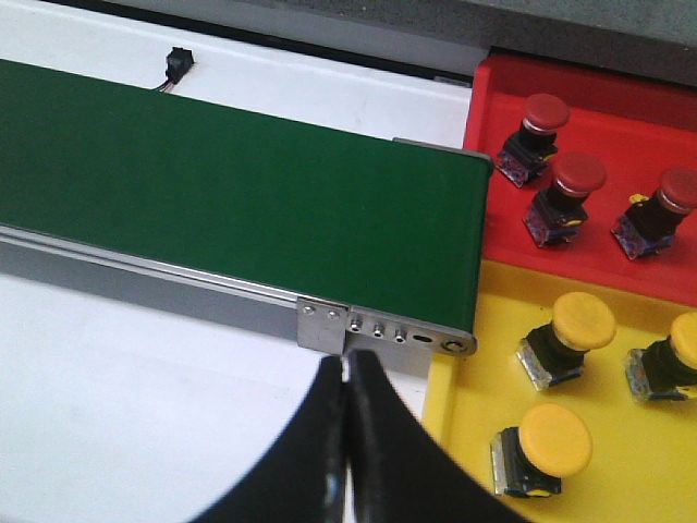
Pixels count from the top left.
In order to align with the red-capped button at (546, 111), should the arm translate left or right? Answer in JSON.
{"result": "right"}
How far to go forward till I'm level with the red-capped button at (546, 111), in meters? Answer in JSON.
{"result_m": 0.343}
What's the approach-axis offset to the yellow tray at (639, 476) from the fingertips, in meters? Answer in JSON.
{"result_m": 0.177}
